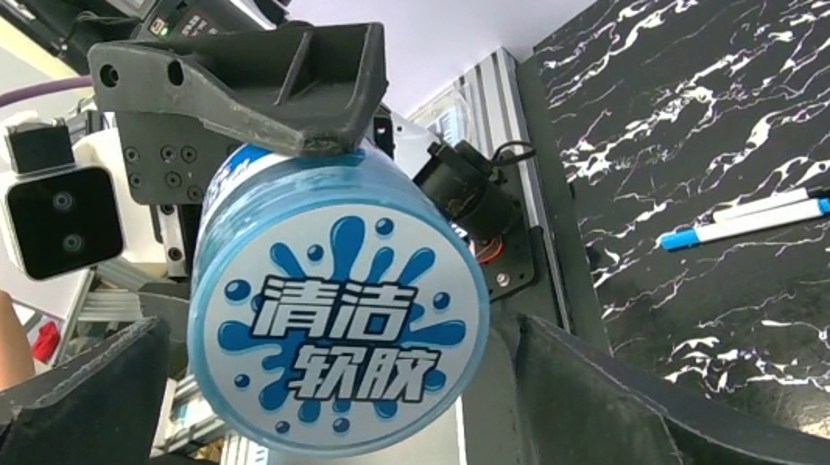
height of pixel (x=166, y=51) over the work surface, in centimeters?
45.6
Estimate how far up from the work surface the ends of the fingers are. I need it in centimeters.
40.2
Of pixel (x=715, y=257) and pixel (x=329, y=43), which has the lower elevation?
pixel (x=715, y=257)
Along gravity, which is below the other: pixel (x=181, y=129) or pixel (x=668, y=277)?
pixel (x=668, y=277)
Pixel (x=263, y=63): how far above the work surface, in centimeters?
43.0
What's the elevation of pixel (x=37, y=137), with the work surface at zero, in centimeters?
47.1
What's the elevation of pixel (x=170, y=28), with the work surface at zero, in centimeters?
44.6
